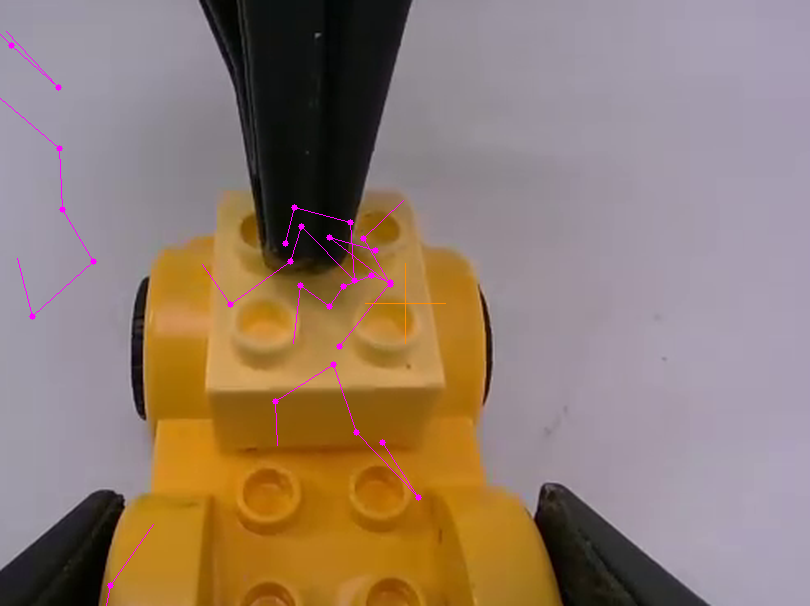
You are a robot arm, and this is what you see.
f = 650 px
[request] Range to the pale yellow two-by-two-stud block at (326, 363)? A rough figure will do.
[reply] approx. 3 inches
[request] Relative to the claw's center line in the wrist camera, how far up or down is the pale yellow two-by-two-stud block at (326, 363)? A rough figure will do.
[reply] up by 1 inch
